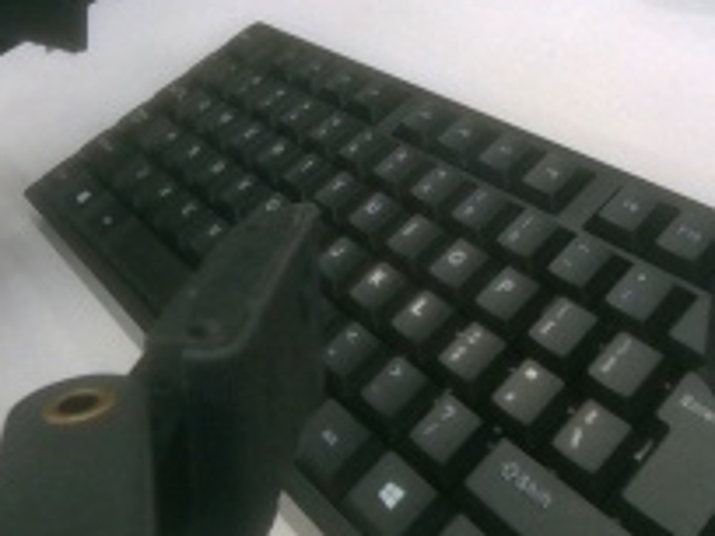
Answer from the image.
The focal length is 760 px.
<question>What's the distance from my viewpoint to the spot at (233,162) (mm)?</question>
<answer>Roughly 284 mm from the viewpoint.</answer>
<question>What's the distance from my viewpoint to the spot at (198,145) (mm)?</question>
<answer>Roughly 299 mm from the viewpoint.</answer>
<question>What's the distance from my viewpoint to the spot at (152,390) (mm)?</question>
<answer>Roughly 70 mm from the viewpoint.</answer>
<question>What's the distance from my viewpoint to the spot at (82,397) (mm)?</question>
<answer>Roughly 70 mm from the viewpoint.</answer>
